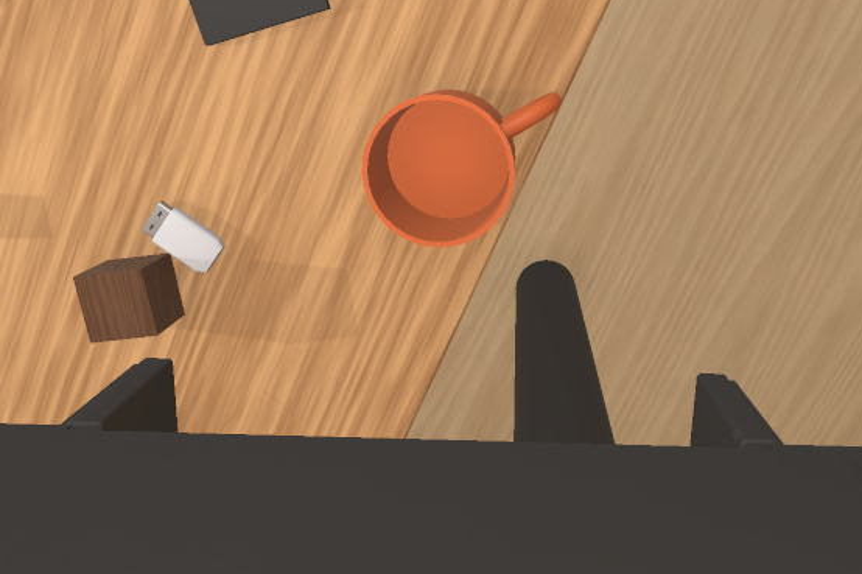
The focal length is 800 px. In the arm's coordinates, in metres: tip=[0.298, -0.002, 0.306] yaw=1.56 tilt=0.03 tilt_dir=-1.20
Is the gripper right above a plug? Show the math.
Plug: at (184, 237)
Where the gripper would land: (492, 169)
Error right in the picture: about -0.200 m
Error up in the picture: about -0.050 m
Picture right, in the arm's axes = (cos(yaw), sin(yaw)) = (cos(1.56), sin(1.56)) = (0.011, 1.000)
Picture up, in the arm's axes = (-sin(yaw), cos(yaw)) = (-1.000, 0.011)
Move = error right * picture right + error up * picture up = -0.200 * (0.011, 1.000) + (-0.050) * (-1.000, 0.011) = (0.048, -0.201) m
Goal = tip + move = (0.298, -0.002) + (0.048, -0.201) = (0.346, -0.203) m
Length of the move = sqrt(0.048^2 + (-0.201)^2) = 0.207 m
Lined up (within 0.02 m)? 0.207 >= 0.02, so no
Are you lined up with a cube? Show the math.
Cube: at (129, 297)
Where the gripper would land: (492, 169)
Error right in the picture: about -0.222 m
Error up in the picture: about -0.081 m
Picture right, in the arm's axes = (cos(yaw), sin(yaw)) = (cos(1.56), sin(1.56)) = (0.011, 1.000)
Picture up, in the arm's axes = (-sin(yaw), cos(yaw)) = (-1.000, 0.011)
Move = error right * picture right + error up * picture up = -0.222 * (0.011, 1.000) + (-0.081) * (-1.000, 0.011) = (0.079, -0.223) m
Goal = tip + move = (0.298, -0.002) + (0.079, -0.223) = (0.377, -0.225) m
Length of the move = sqrt(0.079^2 + (-0.223)^2) = 0.237 m
Lined up (within 0.02 m)? 0.237 >= 0.02, so no
